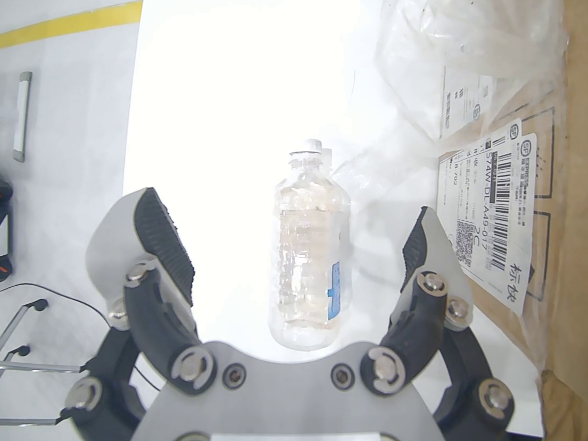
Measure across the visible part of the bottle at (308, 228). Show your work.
True span ≈ 18.8 cm
Edge pixels: (302, 349), (313, 139)
Span in the image = √((313 - 302)² + (349 - 139)²) = 210 px
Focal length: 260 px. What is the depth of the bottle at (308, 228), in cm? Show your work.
Distance = focal length × true span / span in the image = 260 × 18.8 / 210 = 23.3 cm
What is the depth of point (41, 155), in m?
1.16
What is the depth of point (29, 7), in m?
1.21
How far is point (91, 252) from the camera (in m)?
0.08
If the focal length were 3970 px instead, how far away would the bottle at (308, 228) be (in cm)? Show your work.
Distance = focal length × true span / span in the image = 3970 × 18.8 / 210 = 355.4 cm
